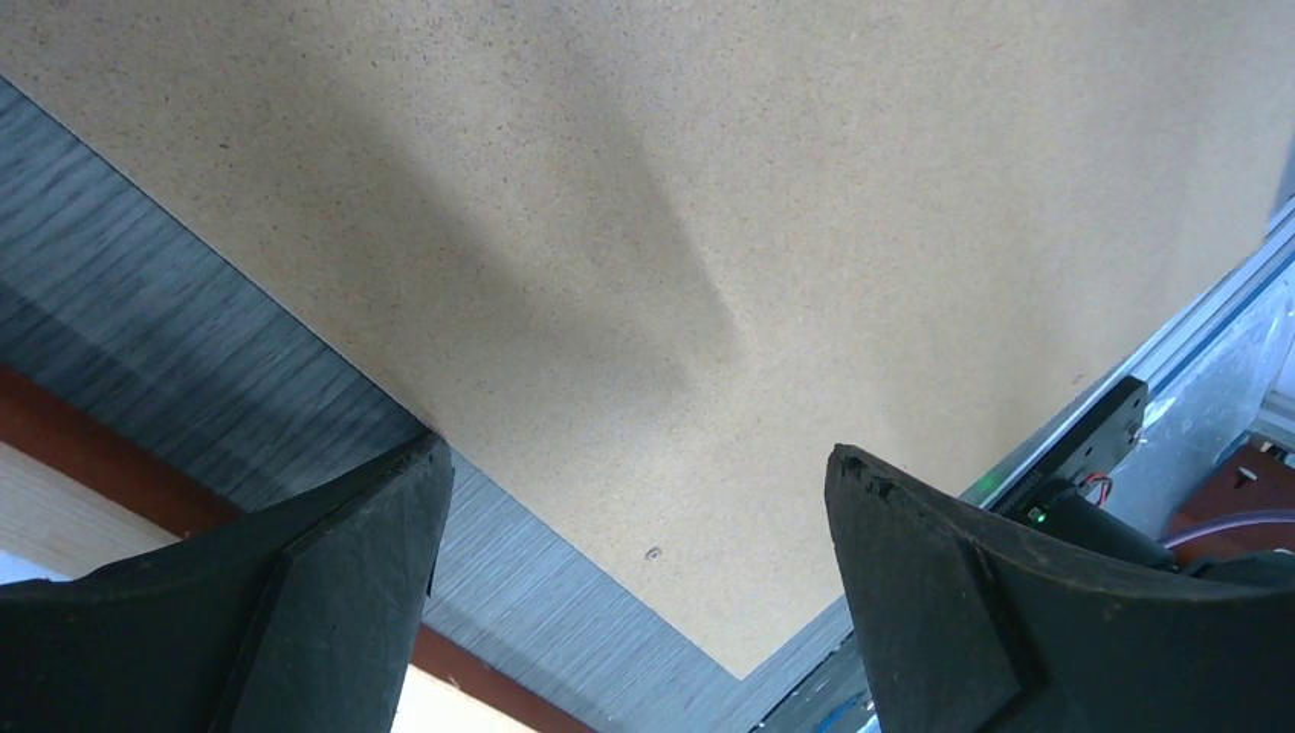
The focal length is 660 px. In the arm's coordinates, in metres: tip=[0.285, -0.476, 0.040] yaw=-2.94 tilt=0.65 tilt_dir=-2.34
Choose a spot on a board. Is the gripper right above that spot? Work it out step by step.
Board: pixel (686, 229)
Where the gripper would land: (591, 407)
Offset right in the image ≈ 0.025 m
Offset up in the image ≈ 0.042 m
Image right, in the arm's axes = (cos(yaw), sin(yaw)) = (cos(-2.94), sin(-2.94)) = (-0.980, -0.200)
Image up, in the arm's axes = (-sin(yaw), cos(yaw)) = (0.200, -0.980)
Move = offset right × image right + offset up × image up = 0.025 × (-0.980, -0.200) + 0.042 × (0.200, -0.980) = (-0.016, -0.046) m
Goal = tip + move = (0.285, -0.476) + (-0.016, -0.046) = (0.269, -0.522) m
Length of the move = √((-0.016)² + (-0.046)²) = 0.049 m
Lined up (within 0.02 m)? 0.049 ≥ 0.02, so no
